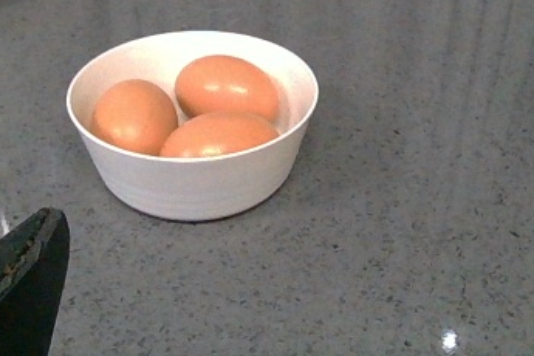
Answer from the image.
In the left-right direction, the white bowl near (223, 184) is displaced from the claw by 2.3 cm to the left.
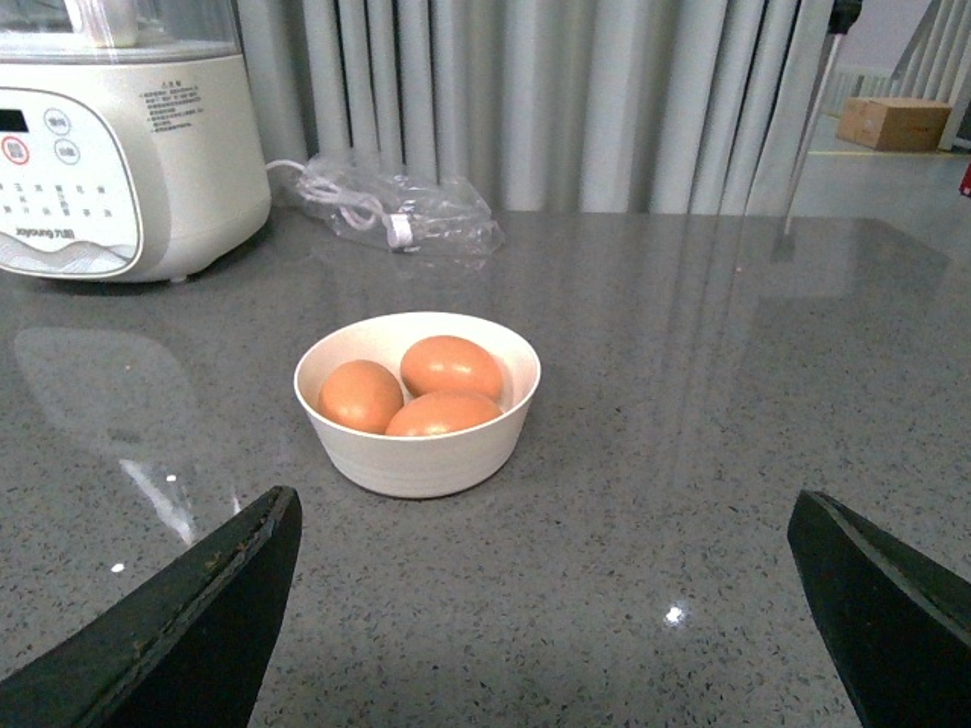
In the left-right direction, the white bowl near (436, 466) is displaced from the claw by 3.0 cm to the left.
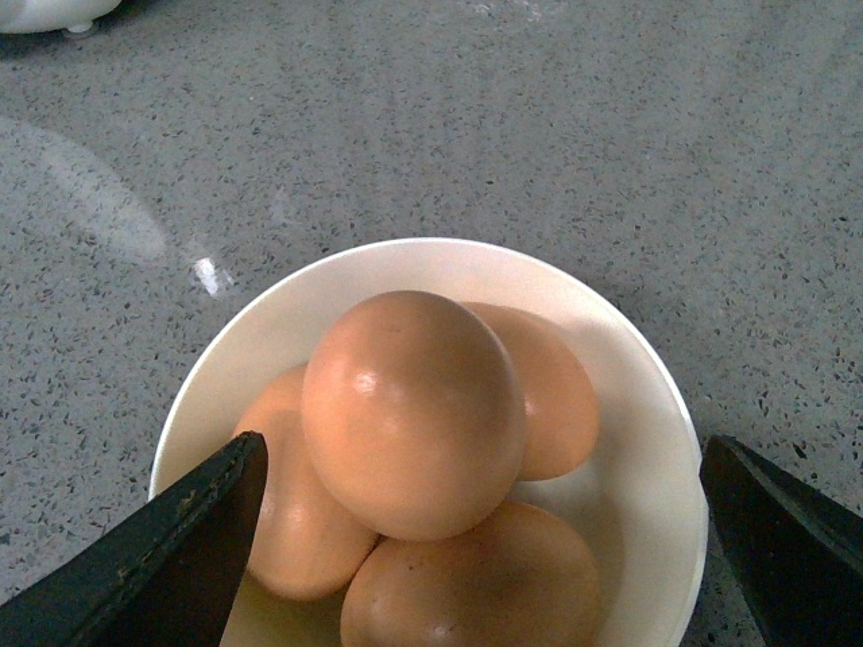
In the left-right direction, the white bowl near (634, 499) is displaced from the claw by 3.9 cm to the right.
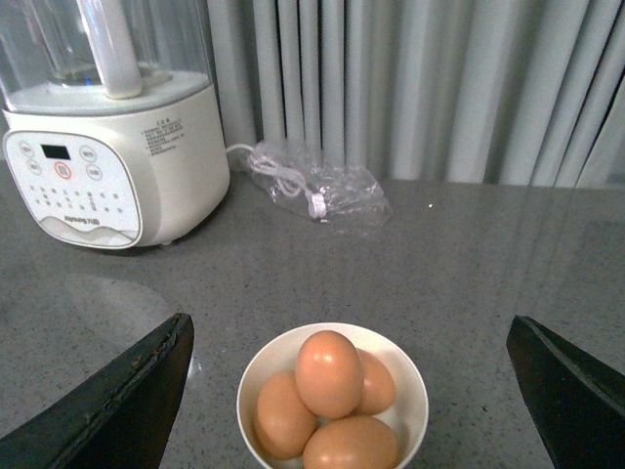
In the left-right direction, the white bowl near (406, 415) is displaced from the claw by 5.3 cm to the right.
